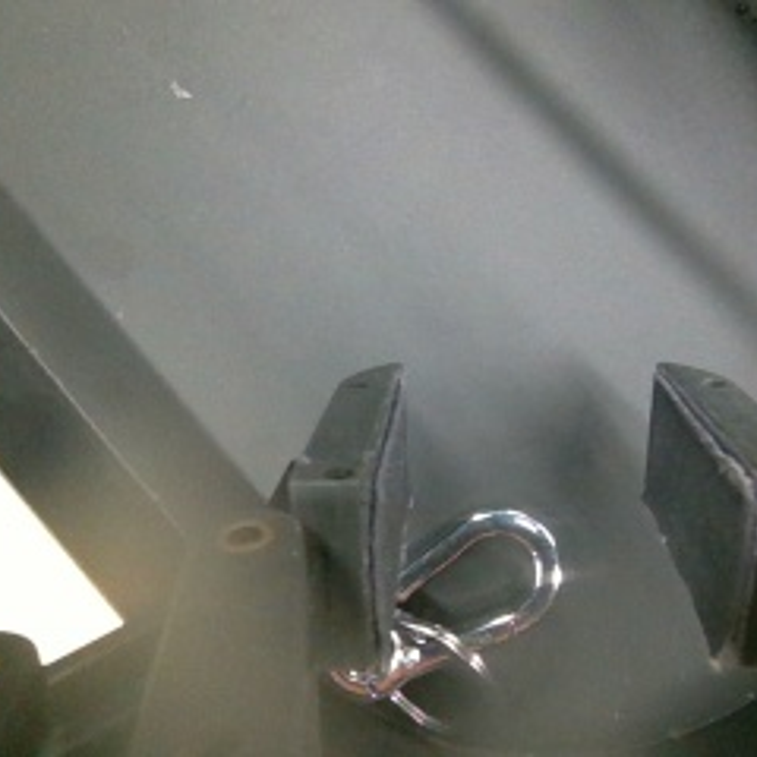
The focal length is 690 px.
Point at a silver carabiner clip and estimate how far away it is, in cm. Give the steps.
Position in the image: (430, 645)
Edges: (376, 698), (533, 521)
Apparent size = sqrt((533 - 376)^2 + (698 - 521)^2) = 237 px
Physical size: about 4.6 cm
Depth = focal length * physical size / apparent size = 690 * 4.6 / 237 = 13.4 cm
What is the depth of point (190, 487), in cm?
13.4
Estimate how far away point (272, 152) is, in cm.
13.3
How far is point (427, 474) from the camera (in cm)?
13.3
